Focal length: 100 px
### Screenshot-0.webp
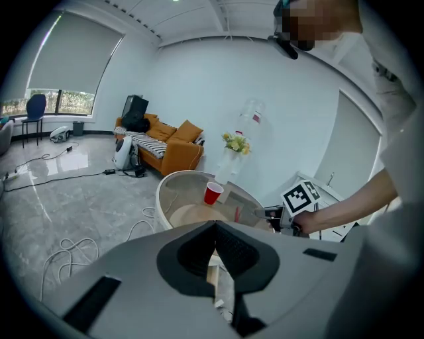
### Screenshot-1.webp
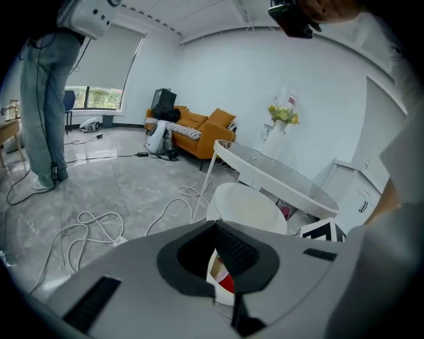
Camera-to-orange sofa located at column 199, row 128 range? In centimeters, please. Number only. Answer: 147.8
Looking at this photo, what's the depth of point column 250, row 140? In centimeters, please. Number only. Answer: 134.2
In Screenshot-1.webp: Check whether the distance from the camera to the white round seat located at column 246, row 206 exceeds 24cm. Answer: yes
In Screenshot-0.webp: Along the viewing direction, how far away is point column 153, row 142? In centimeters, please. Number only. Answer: 126.5
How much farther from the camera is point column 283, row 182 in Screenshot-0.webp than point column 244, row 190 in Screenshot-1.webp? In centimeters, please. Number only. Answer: 54.0
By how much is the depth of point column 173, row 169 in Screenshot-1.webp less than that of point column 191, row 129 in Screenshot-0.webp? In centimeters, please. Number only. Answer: 43.1
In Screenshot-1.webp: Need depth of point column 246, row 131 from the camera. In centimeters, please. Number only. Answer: 134.7
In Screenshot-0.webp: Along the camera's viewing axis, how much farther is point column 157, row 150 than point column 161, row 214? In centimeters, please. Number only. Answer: 73.8
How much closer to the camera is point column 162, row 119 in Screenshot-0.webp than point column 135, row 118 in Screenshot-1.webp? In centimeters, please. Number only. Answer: 30.6
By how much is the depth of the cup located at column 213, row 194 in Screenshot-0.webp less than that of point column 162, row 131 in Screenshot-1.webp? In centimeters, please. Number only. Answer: 67.0
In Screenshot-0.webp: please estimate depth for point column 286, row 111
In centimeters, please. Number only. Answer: 103.3
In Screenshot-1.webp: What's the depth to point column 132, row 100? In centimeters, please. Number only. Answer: 174.9
